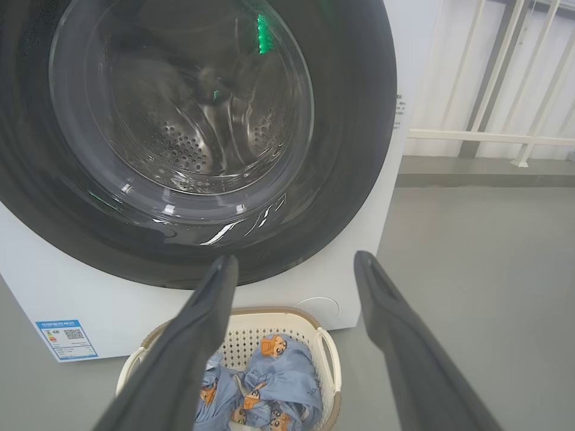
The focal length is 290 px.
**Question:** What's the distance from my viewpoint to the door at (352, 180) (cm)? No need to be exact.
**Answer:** 38

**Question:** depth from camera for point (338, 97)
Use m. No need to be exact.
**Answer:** 0.33

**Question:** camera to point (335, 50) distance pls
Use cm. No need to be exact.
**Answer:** 30

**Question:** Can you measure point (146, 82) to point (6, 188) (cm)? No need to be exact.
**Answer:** 20

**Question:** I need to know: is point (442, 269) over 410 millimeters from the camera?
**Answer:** Yep

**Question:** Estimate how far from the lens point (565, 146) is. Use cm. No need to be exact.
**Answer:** 129

